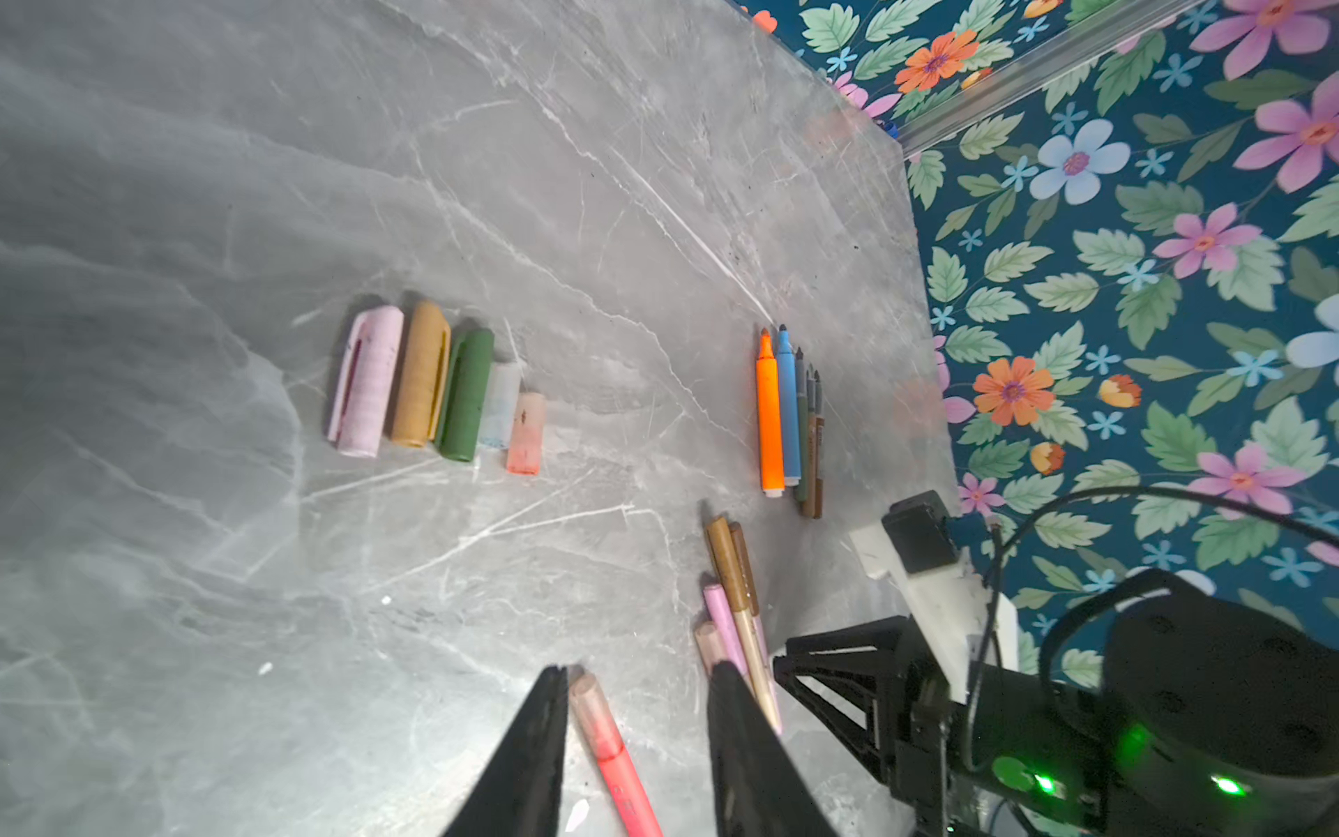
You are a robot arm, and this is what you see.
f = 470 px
Would cropping away the right half of the photo leave the pink cap at column 365, row 381 in it?
Answer:
yes
To shrink the gap between the blue pen at column 783, row 335 and the pink cap at column 365, row 381, which way in the picture should the blue pen at column 783, row 335 be slid, right or left?
Answer:
left
Which statement about distance from the camera is true: the pink cap at column 365, row 381 is nearer or the blue pen at column 783, row 335 is nearer?
Answer:
the pink cap is nearer
If you set aside whichever of the blue pen at column 783, row 335 and the red pen at column 616, row 780 is farther from the camera, is the red pen at column 616, row 780 what remains?
Answer:
yes
